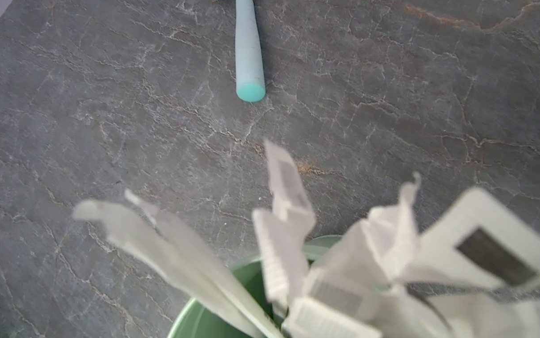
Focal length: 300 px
### Report the depth value at the surface at (343, 150). Roughly is fine. Write numbers in words.
Twenty-six centimetres

### Report the depth value at the surface at (440, 55). Roughly is fine. Write numbers in words.
Twenty-five centimetres

### Report the depth value at the surface at (122, 181). Roughly is fine. Write numbers in words.
Thirty-three centimetres

### Report the depth value at the surface at (49, 252). Roughly is fine. Write numbers in words.
Thirty-five centimetres

### Report the depth value at the surface at (149, 155). Roughly is fine. Write numbers in words.
Thirty-three centimetres

